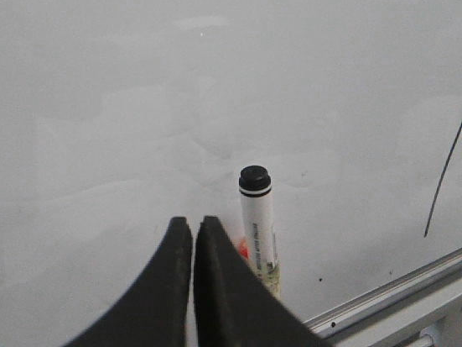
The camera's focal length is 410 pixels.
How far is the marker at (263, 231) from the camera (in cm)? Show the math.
True span ≈ 1.5 cm
Opposite edges: (245, 233), (274, 231)
Span in the image = √((274 - 245)² + (233 - 231)²) = 29 px
Distance from the camera = focal length · true span / span in the image = 410 · 1.5 / 29 = 21.2 cm
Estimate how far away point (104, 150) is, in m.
0.18
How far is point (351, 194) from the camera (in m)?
0.27
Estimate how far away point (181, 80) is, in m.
0.19
